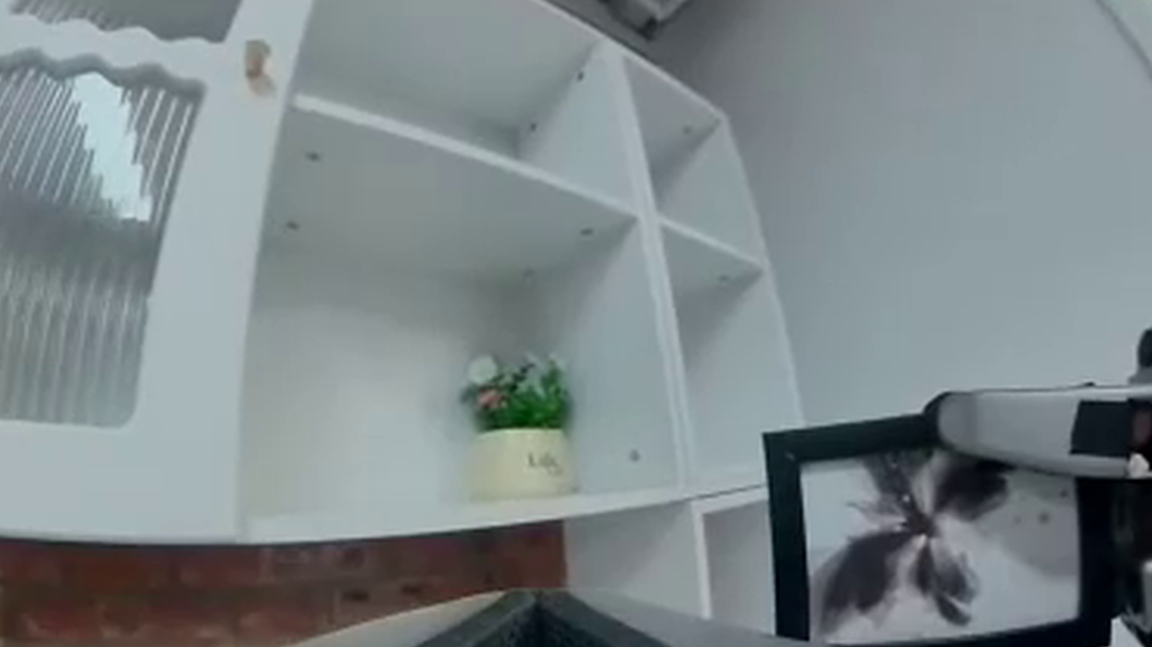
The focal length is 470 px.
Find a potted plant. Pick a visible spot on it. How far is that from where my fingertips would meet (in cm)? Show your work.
Where the fingertips would meet: pixel (554, 576), depth ~ 11.0 cm
Potted plant: pixel (521, 405), depth ~ 54.7 cm
Ahead = object depth - fingertip depth = 54.7 - 11.0 = 43.7 cm
Right of the fingertips ~ -0.8 cm
Down from the fingertips ~ 0.0 cm
Straight-line distance = sqrt(ahead**2 + right**2 + down**2) = sqrt(43.7**2 + (-0.8)**2 + 0.0**2) = 43.7 cm
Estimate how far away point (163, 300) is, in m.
0.236
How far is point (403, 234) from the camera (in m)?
0.531
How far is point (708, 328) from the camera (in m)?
0.759
